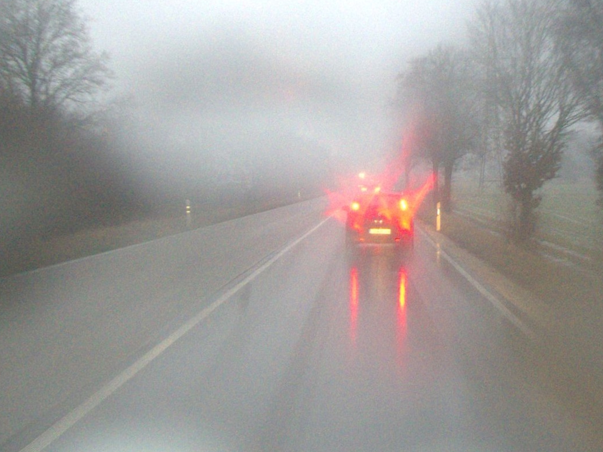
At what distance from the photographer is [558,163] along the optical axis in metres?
34.0

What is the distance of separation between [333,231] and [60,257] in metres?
5.98

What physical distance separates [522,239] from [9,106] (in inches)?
735

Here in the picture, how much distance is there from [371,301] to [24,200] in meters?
13.2

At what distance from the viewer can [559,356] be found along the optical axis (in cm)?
857

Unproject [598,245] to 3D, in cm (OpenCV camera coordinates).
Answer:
(739, 47, 2274)

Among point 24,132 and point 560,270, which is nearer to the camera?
point 560,270

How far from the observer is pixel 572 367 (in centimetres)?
806

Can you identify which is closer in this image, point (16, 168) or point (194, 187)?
point (16, 168)

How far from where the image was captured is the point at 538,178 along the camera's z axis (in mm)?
33576

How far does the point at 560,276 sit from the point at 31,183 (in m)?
18.4

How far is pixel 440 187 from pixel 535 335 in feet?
79.3

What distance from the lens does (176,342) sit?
9.48m

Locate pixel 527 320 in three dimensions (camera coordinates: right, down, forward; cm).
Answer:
(266, 107, 1090)

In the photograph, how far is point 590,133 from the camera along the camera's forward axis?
23.2 metres

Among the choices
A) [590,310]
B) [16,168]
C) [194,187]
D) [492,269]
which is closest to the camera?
[590,310]

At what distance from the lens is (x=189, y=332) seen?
10.1 m

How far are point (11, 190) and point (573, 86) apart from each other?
638 inches

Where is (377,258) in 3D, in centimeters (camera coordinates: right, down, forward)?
(174, 71, 2138)

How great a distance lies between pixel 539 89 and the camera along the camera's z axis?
106ft

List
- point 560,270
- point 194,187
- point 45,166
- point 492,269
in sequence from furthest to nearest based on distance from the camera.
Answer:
point 194,187 → point 45,166 → point 560,270 → point 492,269

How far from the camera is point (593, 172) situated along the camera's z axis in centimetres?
2263

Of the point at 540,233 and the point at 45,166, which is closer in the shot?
the point at 45,166
